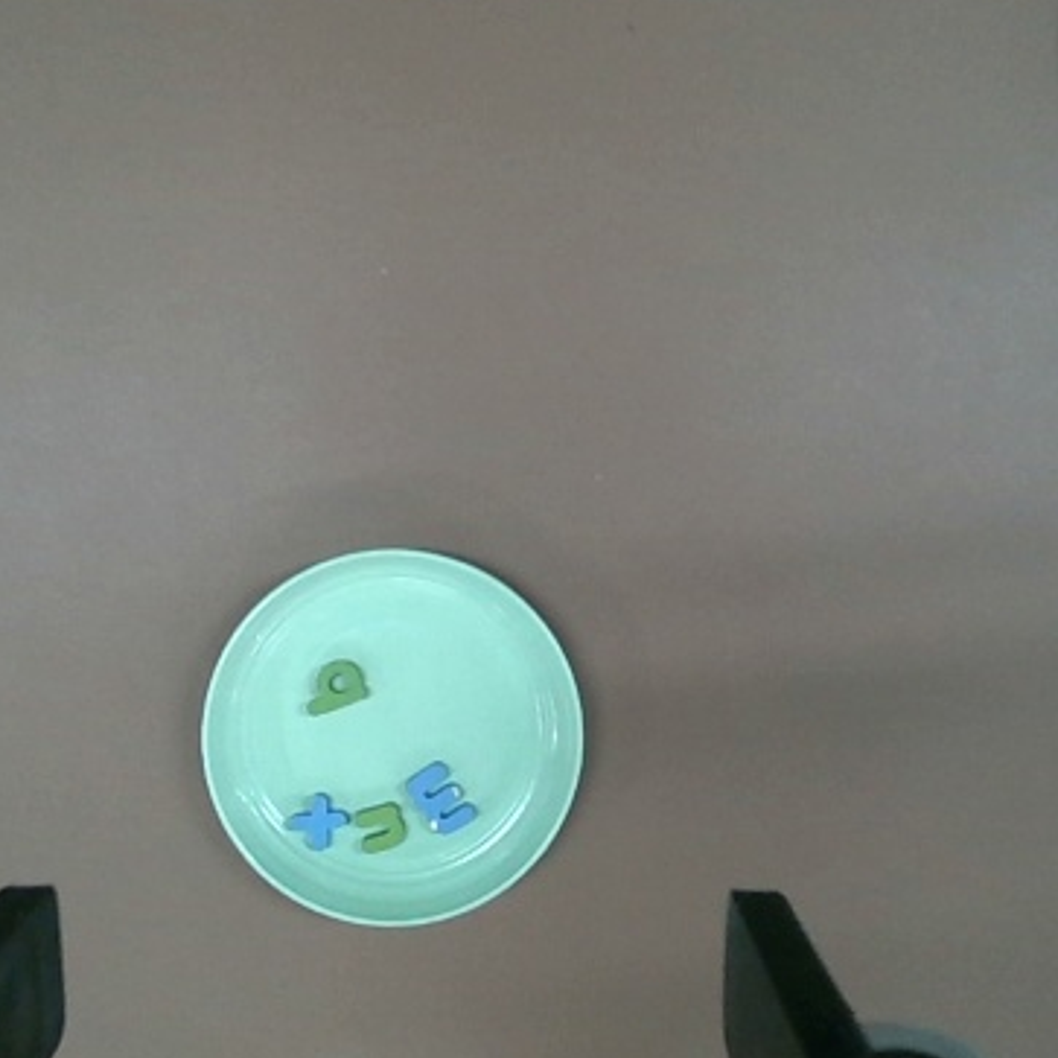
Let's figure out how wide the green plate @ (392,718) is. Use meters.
0.199 m.
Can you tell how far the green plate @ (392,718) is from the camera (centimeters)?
61.6 cm.
